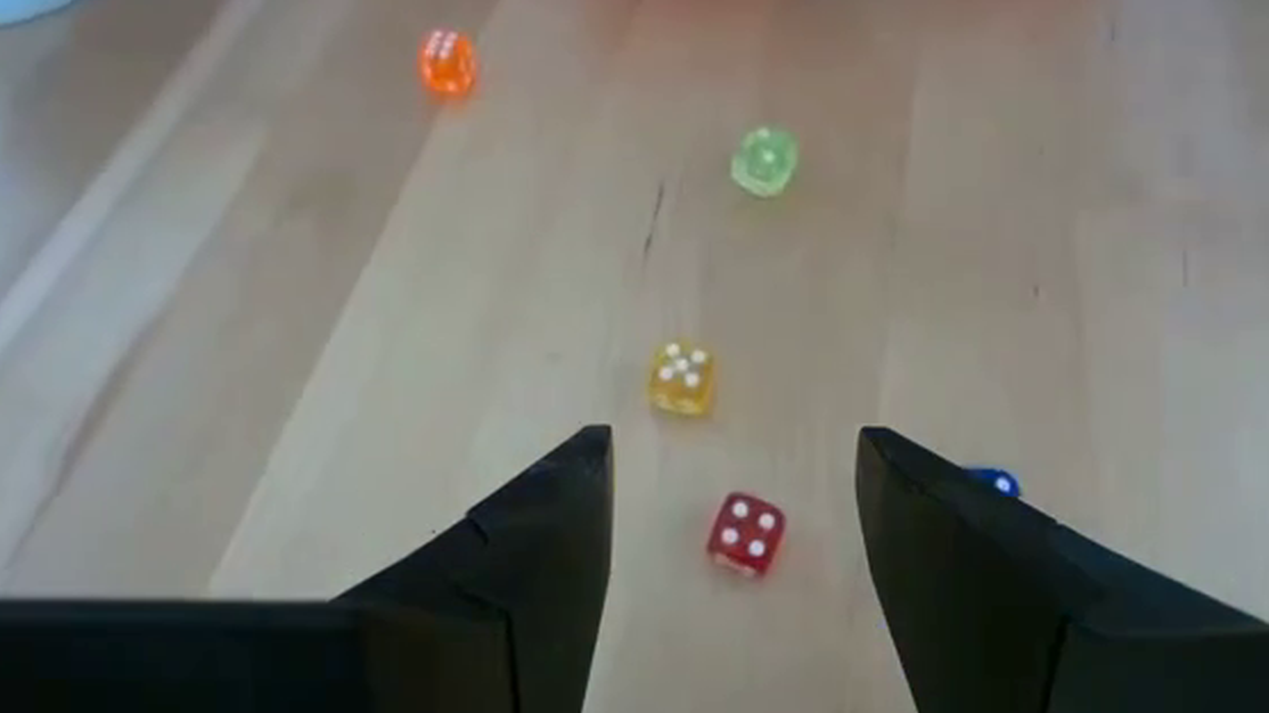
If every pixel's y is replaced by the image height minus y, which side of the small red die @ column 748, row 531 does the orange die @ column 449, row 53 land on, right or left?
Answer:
left
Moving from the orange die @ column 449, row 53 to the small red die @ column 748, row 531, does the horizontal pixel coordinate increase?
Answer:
yes
